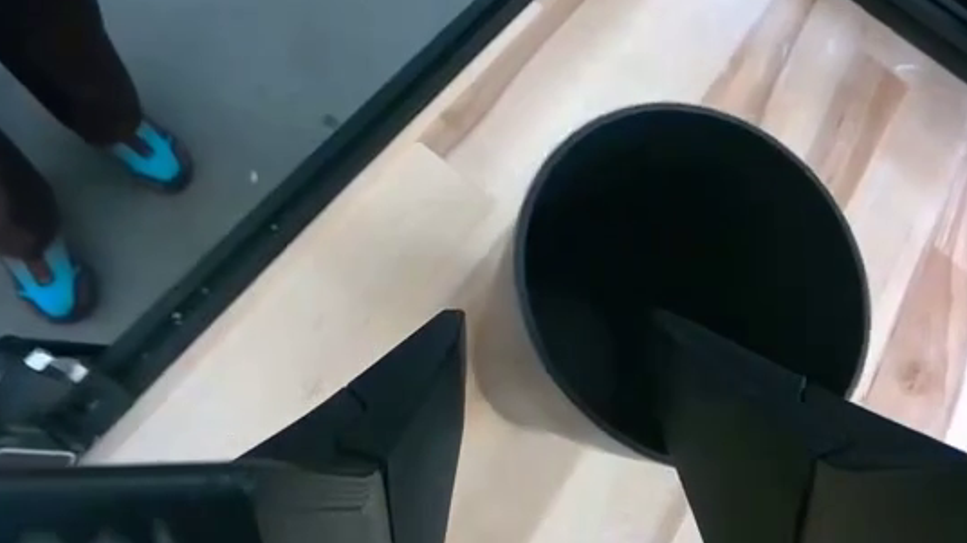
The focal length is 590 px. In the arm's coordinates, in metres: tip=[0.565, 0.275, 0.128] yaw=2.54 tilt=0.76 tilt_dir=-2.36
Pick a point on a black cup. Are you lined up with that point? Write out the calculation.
Black cup: pixel (690, 275)
Spot straight below the gripper: (485, 406)
Gap right in the picture ≈ 0.050 m
Gap up in the picture ≈ 0.031 m
Picture right, in the arm's axes = (cos(yaw), sin(yaw)) = (cos(2.54), sin(2.54)) = (-0.824, 0.566)
Picture up, in the arm's axes = (-sin(yaw), cos(yaw)) = (-0.566, -0.824)
Move = gap right · picture right + gap up · picture up = 0.050 · (-0.824, 0.566) + 0.031 · (-0.566, -0.824) = (-0.059, 0.003) m
Goal = tip + move = (0.565, 0.275) + (-0.059, 0.003) = (0.506, 0.278) m
Length of the move = √((-0.059)² + 0.003²) = 0.059 m
Lined up (within 0.02 m)? 0.059 ≥ 0.02, so no
